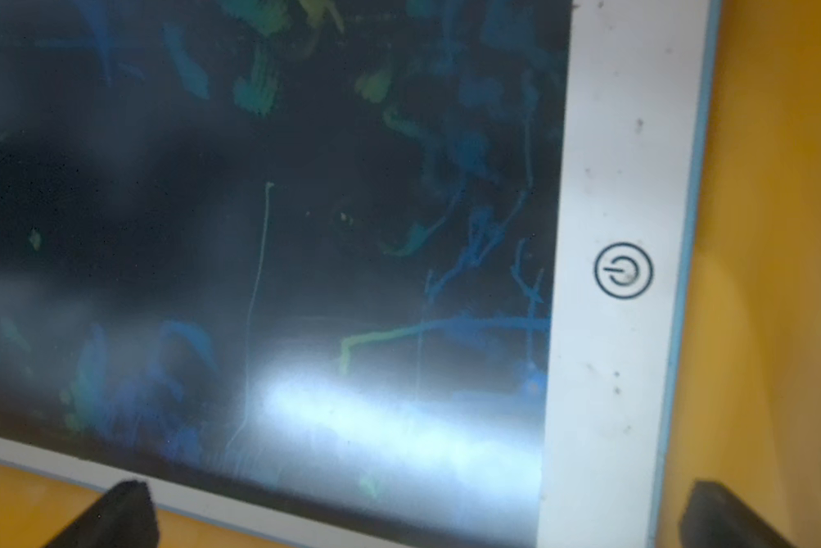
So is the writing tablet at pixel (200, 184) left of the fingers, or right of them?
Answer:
Left, judging by the image.
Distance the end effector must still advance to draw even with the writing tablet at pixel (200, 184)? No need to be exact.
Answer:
Roughly 5 centimeters.
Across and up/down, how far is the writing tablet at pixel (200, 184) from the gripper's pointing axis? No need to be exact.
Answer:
It's 5 centimeters left and 3 centimeters up in the gripper's frame.
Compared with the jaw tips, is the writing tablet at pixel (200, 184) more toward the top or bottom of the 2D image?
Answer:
The writing tablet at pixel (200, 184) is closer to the top edge than the jaw tips.
